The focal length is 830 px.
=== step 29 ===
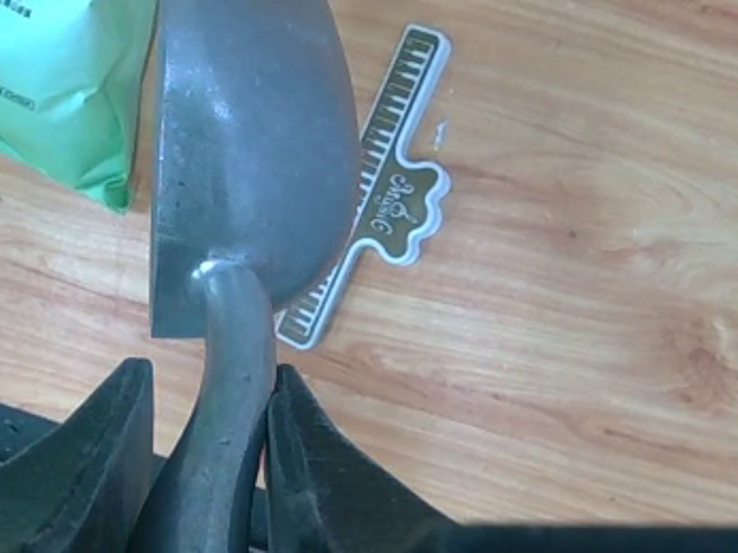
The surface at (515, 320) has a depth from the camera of 15 in.
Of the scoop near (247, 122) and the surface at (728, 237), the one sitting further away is the surface at (728, 237).
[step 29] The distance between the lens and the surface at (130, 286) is 15 in.
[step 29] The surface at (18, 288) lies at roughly 15 in from the camera.
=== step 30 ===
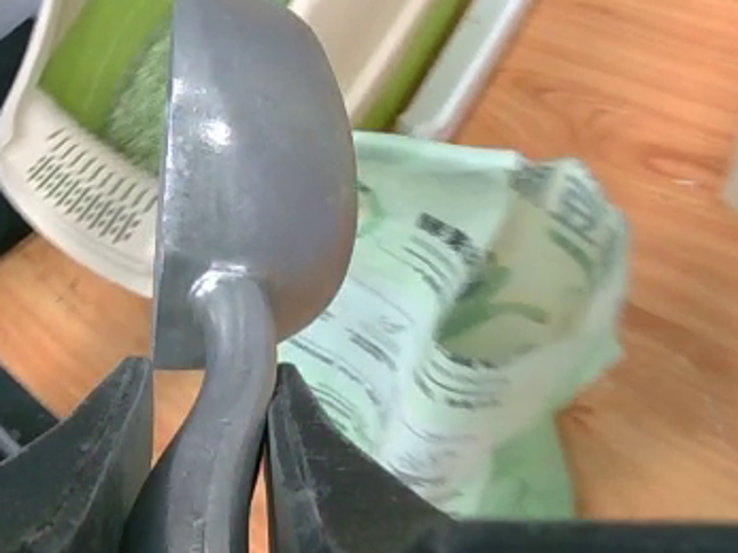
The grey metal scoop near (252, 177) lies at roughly 6 in from the camera.
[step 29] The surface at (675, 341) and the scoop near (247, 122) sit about 11 in from each other.
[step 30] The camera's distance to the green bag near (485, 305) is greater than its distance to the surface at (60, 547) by 10 in.
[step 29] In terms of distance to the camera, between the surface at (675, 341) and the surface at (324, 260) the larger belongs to the surface at (675, 341).
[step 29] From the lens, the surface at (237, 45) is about 6 in away.
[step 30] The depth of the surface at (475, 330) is 13 in.
